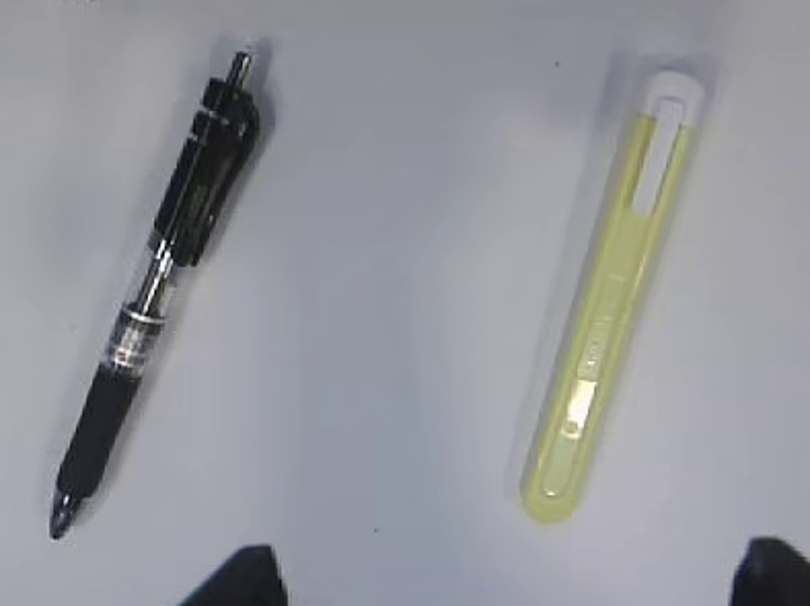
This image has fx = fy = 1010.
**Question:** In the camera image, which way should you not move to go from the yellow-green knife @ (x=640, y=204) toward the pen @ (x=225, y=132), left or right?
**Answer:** right

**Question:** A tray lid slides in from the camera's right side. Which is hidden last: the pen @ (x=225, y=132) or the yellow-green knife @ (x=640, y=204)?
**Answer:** the pen

